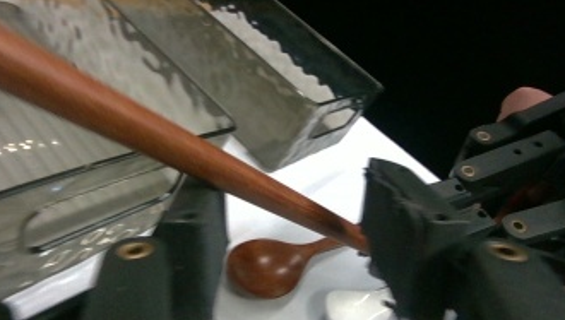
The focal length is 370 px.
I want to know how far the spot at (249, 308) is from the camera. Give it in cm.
21.9 centimetres
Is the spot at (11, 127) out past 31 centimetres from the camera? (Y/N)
N
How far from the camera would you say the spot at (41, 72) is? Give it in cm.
5.9 centimetres
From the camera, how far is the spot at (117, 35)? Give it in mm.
254 millimetres
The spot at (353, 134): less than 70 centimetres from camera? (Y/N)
Y
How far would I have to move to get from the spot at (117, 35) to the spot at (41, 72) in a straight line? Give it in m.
0.221 metres
